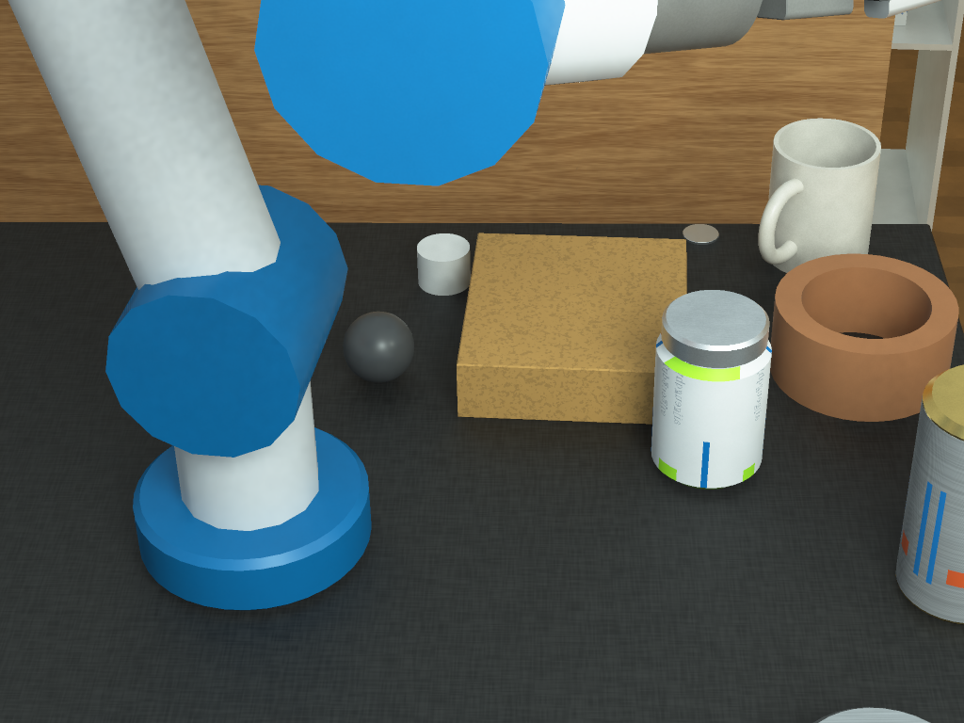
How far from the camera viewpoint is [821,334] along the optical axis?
3.486ft

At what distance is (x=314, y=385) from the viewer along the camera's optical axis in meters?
1.112

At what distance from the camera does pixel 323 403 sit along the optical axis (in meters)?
1.097

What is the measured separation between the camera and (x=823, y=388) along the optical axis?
3.512 feet

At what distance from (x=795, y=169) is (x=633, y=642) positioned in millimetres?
369

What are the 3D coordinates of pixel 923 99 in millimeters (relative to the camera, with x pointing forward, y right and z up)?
(2262, 542, 321)

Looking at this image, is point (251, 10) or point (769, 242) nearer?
point (769, 242)

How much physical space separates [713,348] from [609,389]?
108 millimetres

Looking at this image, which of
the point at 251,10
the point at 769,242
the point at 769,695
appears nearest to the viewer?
the point at 769,695

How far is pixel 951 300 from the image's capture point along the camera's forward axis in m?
1.089

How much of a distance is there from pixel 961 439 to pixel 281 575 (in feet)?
1.124

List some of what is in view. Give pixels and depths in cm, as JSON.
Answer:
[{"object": "coin", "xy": [700, 234], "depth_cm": 124.0}]

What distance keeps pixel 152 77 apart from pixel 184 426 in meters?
0.177

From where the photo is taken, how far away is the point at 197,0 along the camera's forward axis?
144.6 centimetres

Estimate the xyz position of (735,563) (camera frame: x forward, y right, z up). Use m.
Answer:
(0.976, 0.134, -0.107)

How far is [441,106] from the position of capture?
1.959ft

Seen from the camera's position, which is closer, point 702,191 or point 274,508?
point 274,508

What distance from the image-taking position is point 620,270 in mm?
1138
